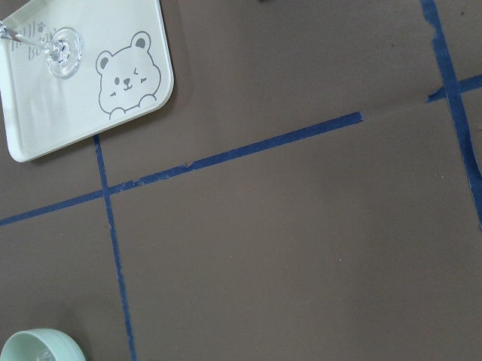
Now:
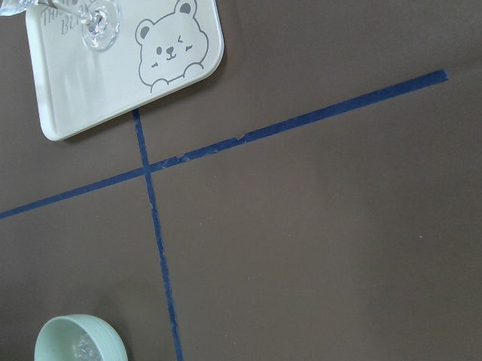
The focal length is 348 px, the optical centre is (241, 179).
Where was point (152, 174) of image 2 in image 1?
[111, 196]
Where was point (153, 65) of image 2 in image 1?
[111, 94]
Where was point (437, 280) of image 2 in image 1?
[354, 299]
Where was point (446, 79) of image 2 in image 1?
[362, 120]
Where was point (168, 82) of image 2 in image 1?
[125, 111]
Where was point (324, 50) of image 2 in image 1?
[261, 89]
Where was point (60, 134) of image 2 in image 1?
[26, 156]
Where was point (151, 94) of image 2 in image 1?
[110, 121]
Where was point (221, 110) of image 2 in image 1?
[172, 139]
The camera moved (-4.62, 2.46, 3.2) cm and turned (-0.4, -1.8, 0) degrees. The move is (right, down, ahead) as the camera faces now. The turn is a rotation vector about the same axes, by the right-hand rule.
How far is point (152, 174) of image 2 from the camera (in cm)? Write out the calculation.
Same point in image 1: (111, 196)
Lens distortion: small
With the camera's turn undone = (111, 196) rotated by (0.4, 1.8, 0) degrees = (123, 193)
Shift in x = 123 - 152 = -29 px
Pixels from centre = 123 - 241 = -118 px
Depth = (focal length * move right - pixels from centre * move ahead) / shift = (348 * (-4.62) - (-118) * 3.2) / (-29) = (-1607.76 - (-377.6)) / (-29) = -1230.16 / (-29) = 42.4 cm
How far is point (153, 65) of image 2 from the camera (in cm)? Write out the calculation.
Same point in image 1: (111, 94)
Lens distortion: small
With the camera's turn undone = (111, 94) rotated by (0.4, 1.8, 0) degrees = (123, 92)
Shift in x = 123 - 153 = -30 px
Pixels from centre = 123 - 241 = -118 px
Depth = (focal length * move right - pixels from centre * move ahead) / shift = (348 * (-4.62) - (-118) * 3.2) / (-30) = (-1607.76 - (-377.6)) / (-30) = -1230.16 / (-30) = 41.0 cm
